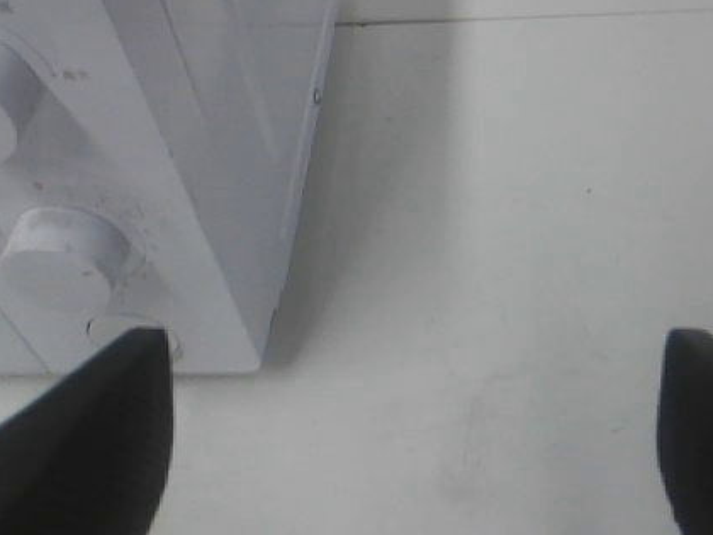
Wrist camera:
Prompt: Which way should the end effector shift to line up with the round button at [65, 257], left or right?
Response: Left.

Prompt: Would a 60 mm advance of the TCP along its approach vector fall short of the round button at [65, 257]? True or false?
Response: True.

